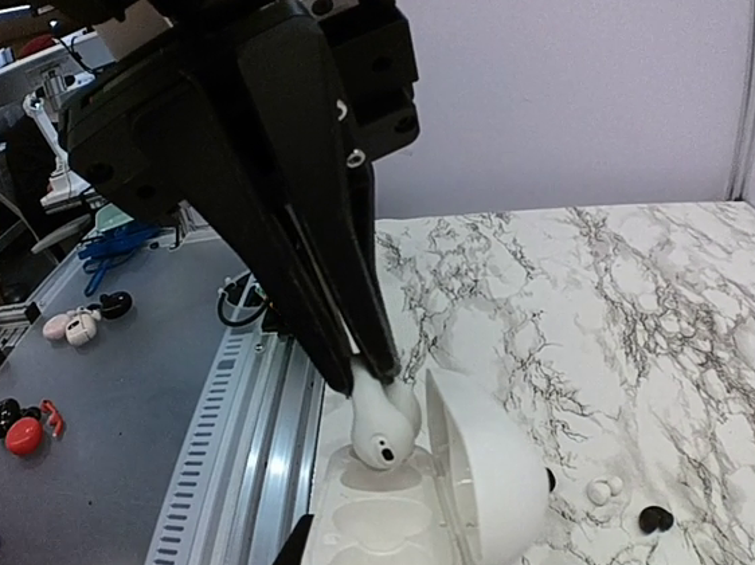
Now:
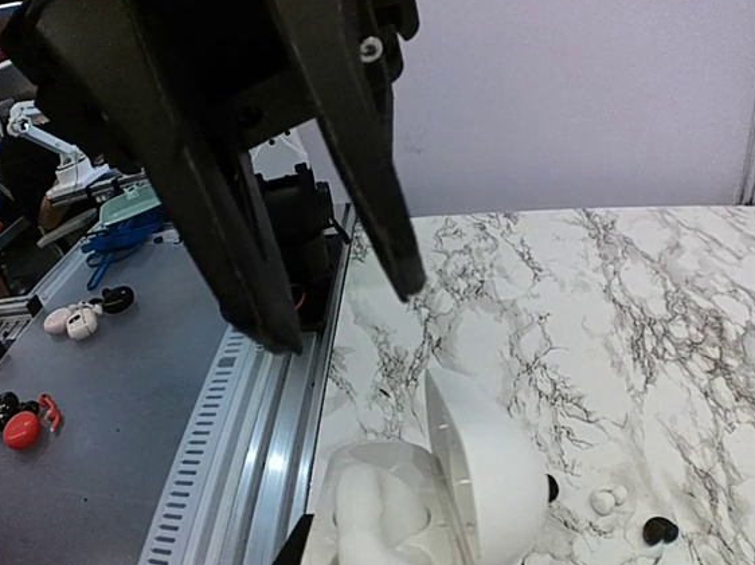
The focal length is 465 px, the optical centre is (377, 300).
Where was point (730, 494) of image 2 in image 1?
[723, 483]
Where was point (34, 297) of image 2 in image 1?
[32, 304]
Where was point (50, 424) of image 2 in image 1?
[52, 430]
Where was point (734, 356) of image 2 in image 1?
[725, 349]
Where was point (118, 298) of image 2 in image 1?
[116, 303]
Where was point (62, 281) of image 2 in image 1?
[59, 288]
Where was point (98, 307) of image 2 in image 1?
[97, 313]
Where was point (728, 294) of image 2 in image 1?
[718, 288]
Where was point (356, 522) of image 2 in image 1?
moved
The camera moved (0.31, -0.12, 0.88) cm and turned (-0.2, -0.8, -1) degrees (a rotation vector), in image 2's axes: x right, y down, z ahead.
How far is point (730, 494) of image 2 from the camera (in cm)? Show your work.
In image 1: (723, 483)
Lens distortion: too large to triangulate
Estimated depth ~ 26.2 cm
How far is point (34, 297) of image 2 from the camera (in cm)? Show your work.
In image 1: (32, 304)
Lens distortion: too large to triangulate
Estimated depth ~ 59.9 cm
